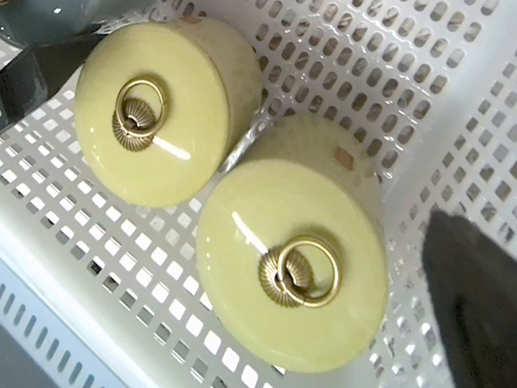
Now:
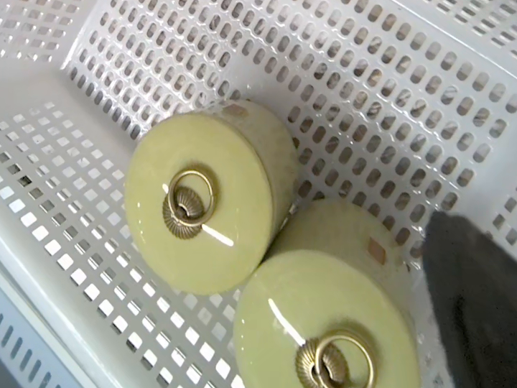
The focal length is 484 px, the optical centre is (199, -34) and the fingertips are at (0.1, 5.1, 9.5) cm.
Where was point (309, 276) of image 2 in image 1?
[272, 185]
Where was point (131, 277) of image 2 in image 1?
[93, 203]
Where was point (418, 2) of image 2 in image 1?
out of view
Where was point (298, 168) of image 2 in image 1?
[266, 86]
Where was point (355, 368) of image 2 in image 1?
[319, 273]
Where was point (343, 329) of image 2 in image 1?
[308, 234]
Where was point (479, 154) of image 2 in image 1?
[453, 59]
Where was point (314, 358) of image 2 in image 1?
[277, 265]
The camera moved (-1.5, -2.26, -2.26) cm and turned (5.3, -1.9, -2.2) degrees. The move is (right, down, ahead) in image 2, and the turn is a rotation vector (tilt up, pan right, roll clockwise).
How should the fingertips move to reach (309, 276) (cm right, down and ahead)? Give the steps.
Same point in image 1: (272, 185)
Lens distortion: small, but non-square pixels can throw off triangulation
Estimated depth ≈ 21.6 cm
Right of the camera ≈ 4.9 cm
Down from the camera ≈ 12.9 cm
From the fingertips = (right, down, depth) - fingertips = (4.9, 12.9, 21.6) - (0.1, 5.1, 9.5) = (4.8, 7.8, 12.1) cm
Is that point where the fingertips would close? no
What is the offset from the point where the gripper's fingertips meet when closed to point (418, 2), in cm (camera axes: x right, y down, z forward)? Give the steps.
Same point in image 1: out of view, so can't triangulate
Estimated depth ≈ 28.5 cm
Right of the camera = (x - centre x) · depth / focal length = (418 - 199) · 28.5 / 484 = 12.9 cm
Down from the camera = (y - centre y) · depth / focal length = (2 - (-34)) · 28.5 / 484 = 2.1 cm
From the fingertips = (right, down, depth) - fingertips = (12.9, 2.1, 28.5) - (0.1, 5.1, 9.5) = (12.8, -3.0, 19.0) cm
Is that point where the fingertips would close? no
